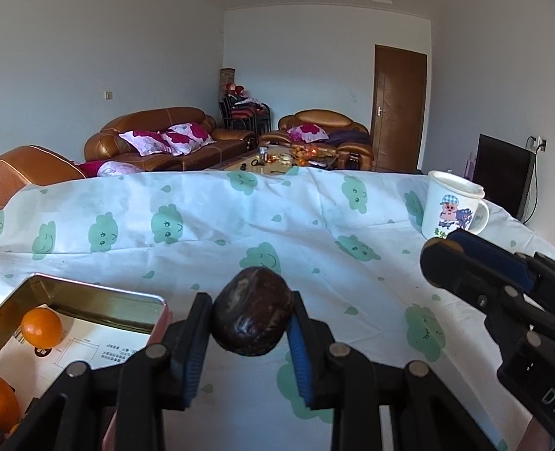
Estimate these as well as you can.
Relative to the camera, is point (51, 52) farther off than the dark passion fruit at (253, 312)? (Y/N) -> Y
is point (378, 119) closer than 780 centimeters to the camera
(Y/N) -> Y
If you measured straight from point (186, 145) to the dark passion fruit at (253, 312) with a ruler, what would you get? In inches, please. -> about 109 inches
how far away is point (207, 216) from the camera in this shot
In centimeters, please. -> about 35 centimeters
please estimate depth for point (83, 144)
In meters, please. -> about 2.06 meters
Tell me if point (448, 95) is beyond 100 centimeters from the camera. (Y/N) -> Y
